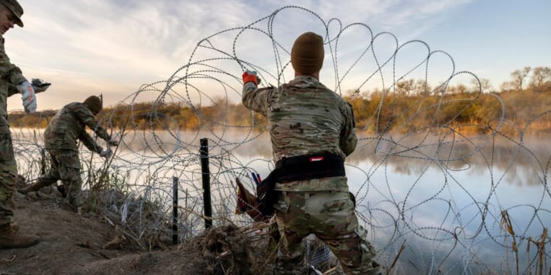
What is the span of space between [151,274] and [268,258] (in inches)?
30.8

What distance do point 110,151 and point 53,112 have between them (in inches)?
72.2

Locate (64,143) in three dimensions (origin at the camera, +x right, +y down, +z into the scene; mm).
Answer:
(-3186, 84, 4641)

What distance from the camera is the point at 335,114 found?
220 centimetres

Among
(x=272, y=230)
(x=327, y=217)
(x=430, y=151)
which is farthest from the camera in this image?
(x=430, y=151)

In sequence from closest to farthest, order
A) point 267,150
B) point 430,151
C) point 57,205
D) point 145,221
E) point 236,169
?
1. point 236,169
2. point 145,221
3. point 57,205
4. point 267,150
5. point 430,151

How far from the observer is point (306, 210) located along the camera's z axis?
1.99 m

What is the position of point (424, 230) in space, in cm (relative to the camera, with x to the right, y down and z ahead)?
(257, 161, 529)

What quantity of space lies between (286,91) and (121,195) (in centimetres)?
463

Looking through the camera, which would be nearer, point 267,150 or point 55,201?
point 55,201

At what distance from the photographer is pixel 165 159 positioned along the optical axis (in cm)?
277

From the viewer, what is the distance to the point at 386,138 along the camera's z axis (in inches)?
116

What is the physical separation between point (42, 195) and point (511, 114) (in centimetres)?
1238

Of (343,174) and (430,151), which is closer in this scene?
(343,174)

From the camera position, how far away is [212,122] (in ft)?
9.69

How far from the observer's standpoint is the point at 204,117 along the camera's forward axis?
2.77 metres

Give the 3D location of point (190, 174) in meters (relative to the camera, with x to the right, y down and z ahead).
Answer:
(-1.03, 0.45, 3.73)

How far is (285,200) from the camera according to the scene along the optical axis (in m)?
2.05

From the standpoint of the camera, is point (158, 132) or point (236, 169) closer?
point (236, 169)

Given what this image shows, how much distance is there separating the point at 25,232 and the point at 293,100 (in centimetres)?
293

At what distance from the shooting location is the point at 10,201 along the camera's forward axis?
2659 millimetres

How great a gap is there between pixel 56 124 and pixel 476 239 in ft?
20.9

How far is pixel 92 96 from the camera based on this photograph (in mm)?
5117
